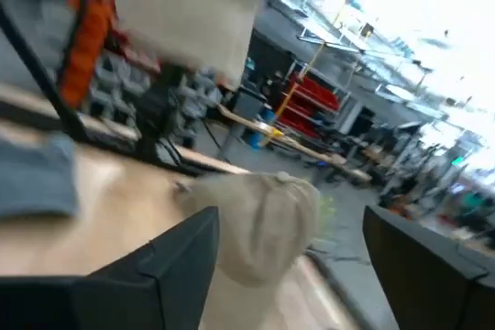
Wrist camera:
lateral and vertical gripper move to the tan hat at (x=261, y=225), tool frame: 1.0 cm to the left, then 12.0 cm down
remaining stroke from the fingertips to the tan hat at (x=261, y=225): 18.7 cm
